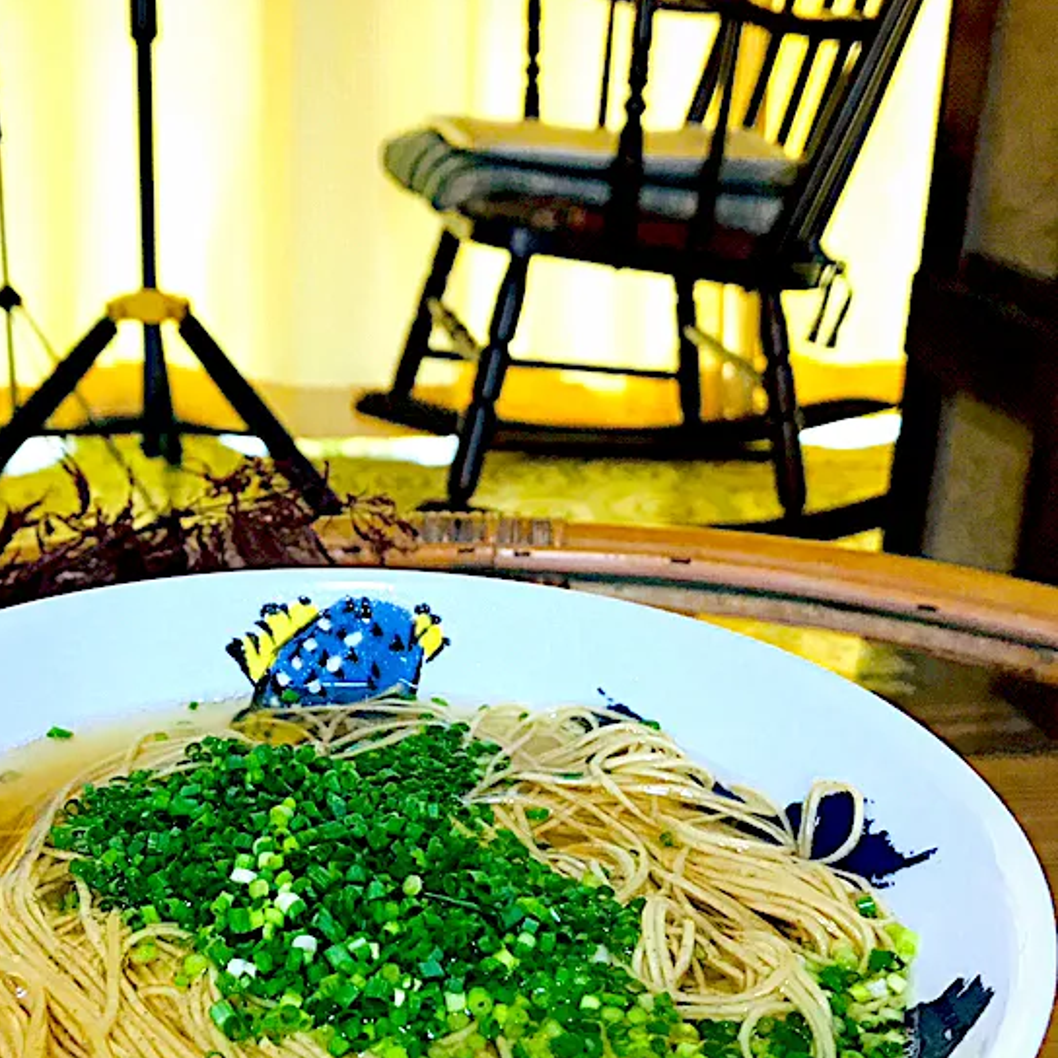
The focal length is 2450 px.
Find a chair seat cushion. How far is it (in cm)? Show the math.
Pixel: (584, 170)
Edges: (382, 154), (794, 177)
Size in the image = sqrt((794 - 382)**2 + (177 - 154)**2) = 413 px
True size ~ 42.7 cm
Distance = focal length * true size / size in the image = 2450 * 42.7 / 413 = 253.3 cm
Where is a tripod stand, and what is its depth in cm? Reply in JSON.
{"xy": [0, 292], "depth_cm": 308.5}
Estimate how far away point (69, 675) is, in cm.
121.1
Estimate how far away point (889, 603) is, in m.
1.296
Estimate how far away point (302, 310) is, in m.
3.404
